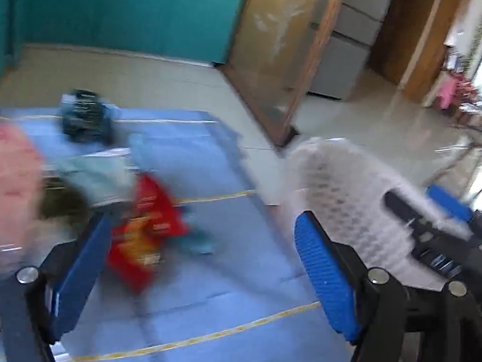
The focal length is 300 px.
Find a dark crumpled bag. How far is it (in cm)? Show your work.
Location: (84, 117)
Opposite edges: (83, 141), (89, 91)
Span in the image = √((89 − 83)² + (141 − 91)²) = 50 px
Actual span ≈ 6.4 cm
Depth = focal length × actual span / span in the image = 300 × 6.4 / 50 = 38.4 cm
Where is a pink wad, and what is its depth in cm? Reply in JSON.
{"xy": [1, 176], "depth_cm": 17.8}
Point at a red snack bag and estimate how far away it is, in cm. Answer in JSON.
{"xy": [144, 232], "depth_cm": 23.6}
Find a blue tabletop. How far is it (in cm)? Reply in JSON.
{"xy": [213, 352], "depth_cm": 19.5}
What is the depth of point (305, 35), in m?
1.21
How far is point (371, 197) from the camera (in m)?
0.45
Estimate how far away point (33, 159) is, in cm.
23.6
